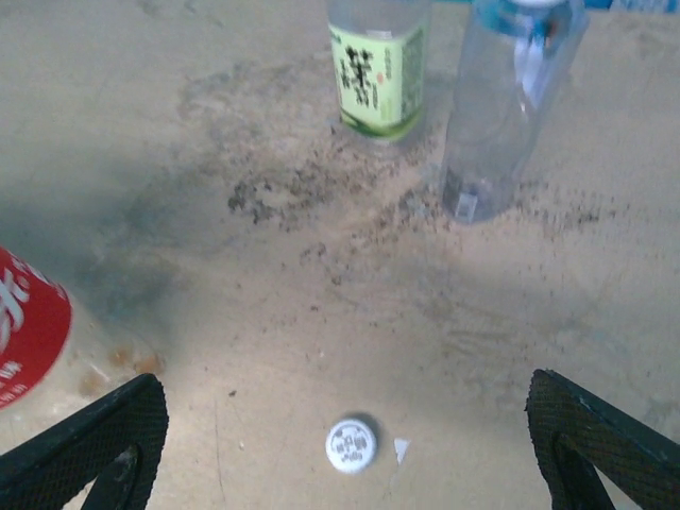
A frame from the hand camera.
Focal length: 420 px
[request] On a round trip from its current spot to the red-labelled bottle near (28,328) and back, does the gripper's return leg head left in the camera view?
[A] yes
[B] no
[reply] B
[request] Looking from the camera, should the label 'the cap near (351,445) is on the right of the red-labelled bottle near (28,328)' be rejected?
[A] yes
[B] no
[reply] B
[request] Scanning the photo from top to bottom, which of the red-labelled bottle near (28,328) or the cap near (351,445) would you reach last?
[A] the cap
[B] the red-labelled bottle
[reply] A
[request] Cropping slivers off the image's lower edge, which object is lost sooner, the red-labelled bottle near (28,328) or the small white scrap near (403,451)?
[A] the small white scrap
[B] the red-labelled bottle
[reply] A
